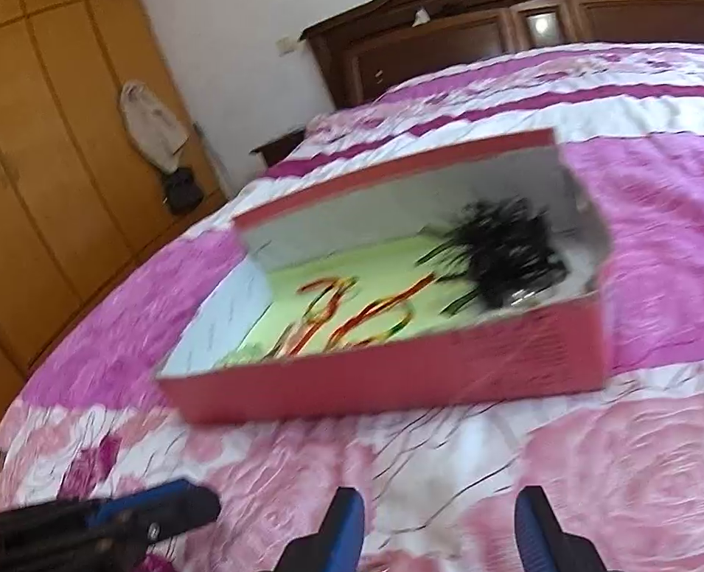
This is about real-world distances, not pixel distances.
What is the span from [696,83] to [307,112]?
1.810m

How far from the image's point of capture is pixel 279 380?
0.229 metres

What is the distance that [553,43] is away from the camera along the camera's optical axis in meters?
1.498

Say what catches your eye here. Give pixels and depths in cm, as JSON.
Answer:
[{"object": "box", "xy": [405, 373], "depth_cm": 20.0}]

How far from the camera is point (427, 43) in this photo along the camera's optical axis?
1719 millimetres

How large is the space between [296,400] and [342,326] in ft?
0.266

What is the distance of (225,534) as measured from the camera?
0.194m

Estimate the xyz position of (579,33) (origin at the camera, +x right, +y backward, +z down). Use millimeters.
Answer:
(807, -1428, -1057)

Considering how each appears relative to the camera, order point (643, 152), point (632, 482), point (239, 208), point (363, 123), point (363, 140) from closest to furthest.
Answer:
1. point (632, 482)
2. point (643, 152)
3. point (239, 208)
4. point (363, 140)
5. point (363, 123)

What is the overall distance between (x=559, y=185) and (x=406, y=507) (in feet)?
0.748

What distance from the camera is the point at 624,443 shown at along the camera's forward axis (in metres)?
0.145

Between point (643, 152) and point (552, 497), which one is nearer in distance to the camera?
point (552, 497)

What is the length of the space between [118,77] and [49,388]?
7.020 feet

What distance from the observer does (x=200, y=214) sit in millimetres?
2421

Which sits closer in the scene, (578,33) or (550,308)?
(550,308)

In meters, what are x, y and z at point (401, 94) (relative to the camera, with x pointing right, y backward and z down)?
(0.143, -1.491, -0.679)

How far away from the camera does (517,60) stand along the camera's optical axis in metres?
1.330

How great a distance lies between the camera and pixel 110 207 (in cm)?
196.0
